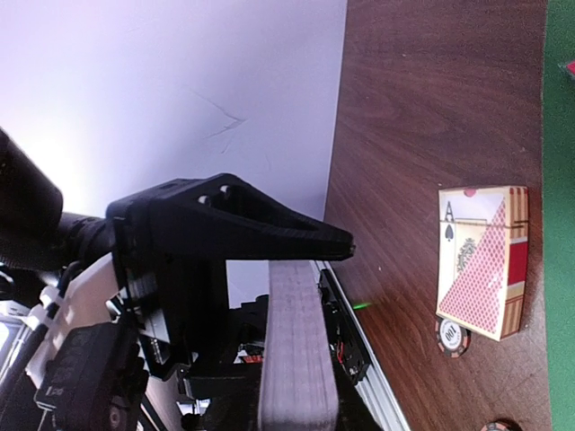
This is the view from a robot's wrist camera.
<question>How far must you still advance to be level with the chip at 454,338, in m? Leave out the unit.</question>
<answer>0.082</answer>
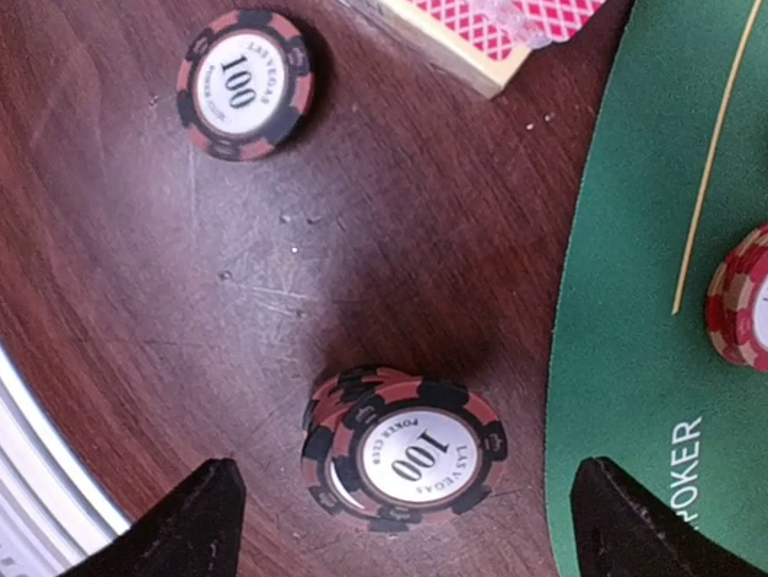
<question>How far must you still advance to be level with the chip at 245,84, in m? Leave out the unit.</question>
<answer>0.061</answer>
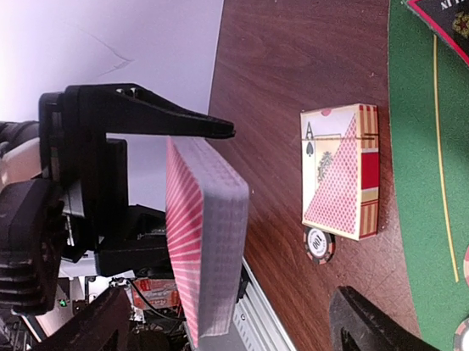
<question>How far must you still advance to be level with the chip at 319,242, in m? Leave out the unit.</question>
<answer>0.121</answer>
